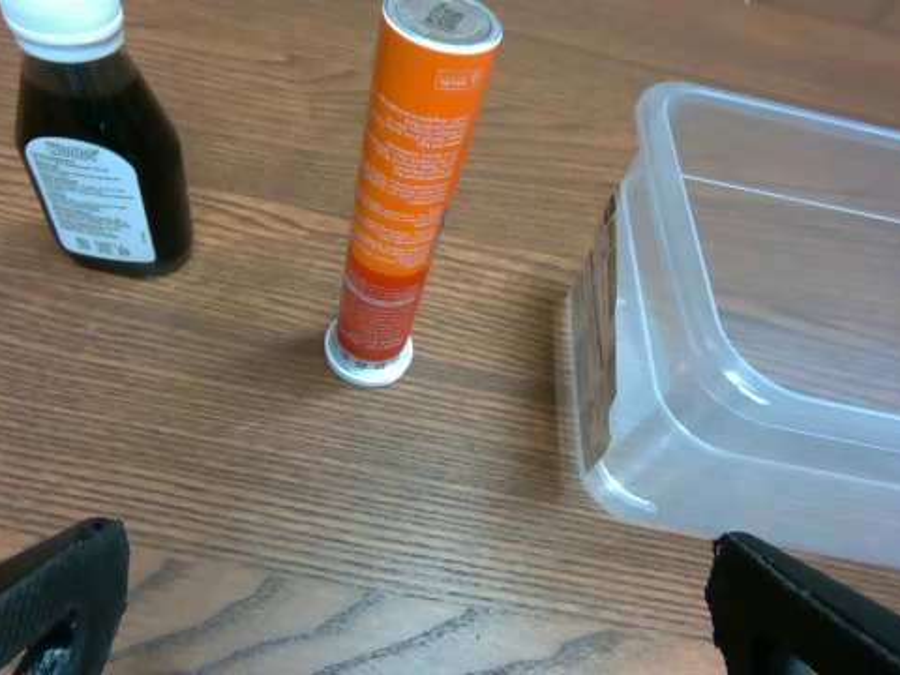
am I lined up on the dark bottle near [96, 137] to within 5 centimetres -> no
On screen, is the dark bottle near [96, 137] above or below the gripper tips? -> above
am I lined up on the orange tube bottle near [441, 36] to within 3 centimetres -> no
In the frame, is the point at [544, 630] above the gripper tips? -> no
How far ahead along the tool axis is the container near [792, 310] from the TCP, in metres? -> 0.210 metres
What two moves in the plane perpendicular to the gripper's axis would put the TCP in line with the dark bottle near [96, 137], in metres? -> 0.099 metres to the left, 0.046 metres up
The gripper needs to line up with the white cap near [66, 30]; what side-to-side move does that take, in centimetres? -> 9.4 centimetres to the left
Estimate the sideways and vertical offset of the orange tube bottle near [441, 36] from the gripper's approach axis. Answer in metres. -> 0.006 metres to the right, 0.073 metres up
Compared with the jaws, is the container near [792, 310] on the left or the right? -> right
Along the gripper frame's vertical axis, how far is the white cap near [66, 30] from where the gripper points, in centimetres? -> 7.5 centimetres up
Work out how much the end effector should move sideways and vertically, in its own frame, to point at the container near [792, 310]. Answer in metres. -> 0.189 metres to the right, 0.049 metres down
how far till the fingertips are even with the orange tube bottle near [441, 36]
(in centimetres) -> 7.4 centimetres
